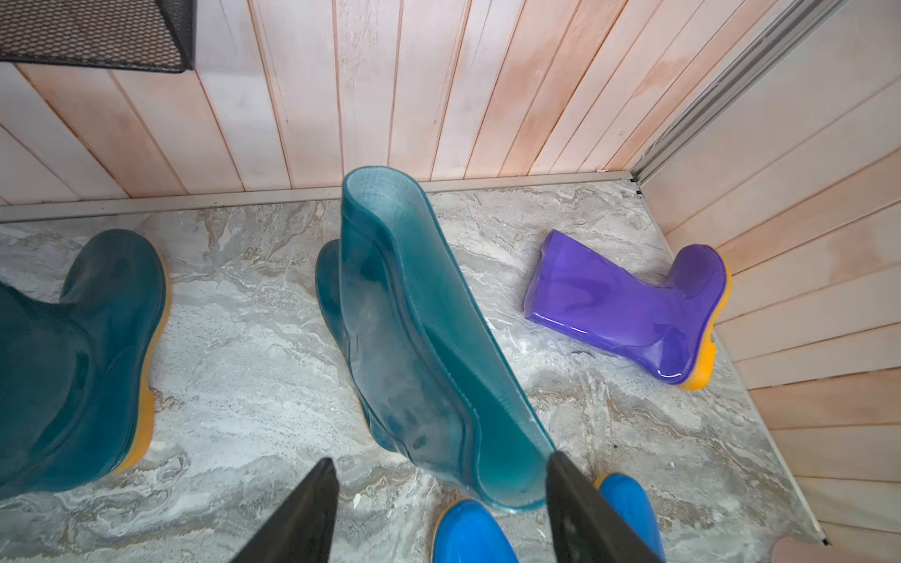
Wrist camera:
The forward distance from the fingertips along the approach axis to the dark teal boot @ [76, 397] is 12.0 cm.
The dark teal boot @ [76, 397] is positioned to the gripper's left.
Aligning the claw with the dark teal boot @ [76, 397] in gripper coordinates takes 28.4 cm to the left and 9.3 cm down.
